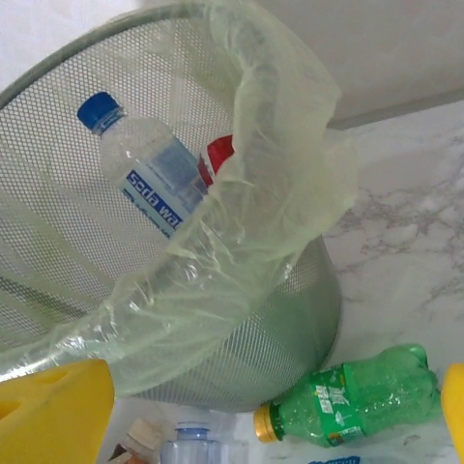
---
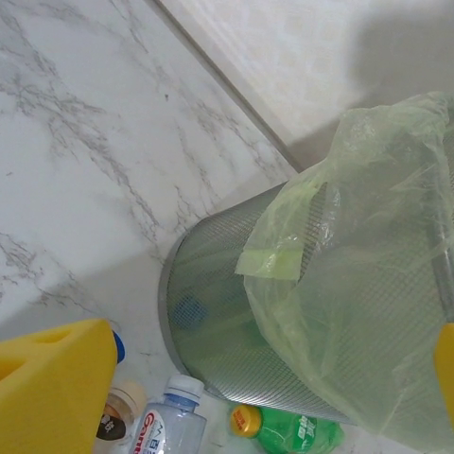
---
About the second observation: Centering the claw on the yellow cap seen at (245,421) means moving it 3 cm left and 28 cm down.
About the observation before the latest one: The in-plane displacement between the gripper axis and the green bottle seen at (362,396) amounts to 7 cm right and 17 cm down.
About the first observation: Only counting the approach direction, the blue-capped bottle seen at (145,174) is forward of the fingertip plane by 22 cm.
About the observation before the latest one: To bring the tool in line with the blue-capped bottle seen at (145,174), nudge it left.
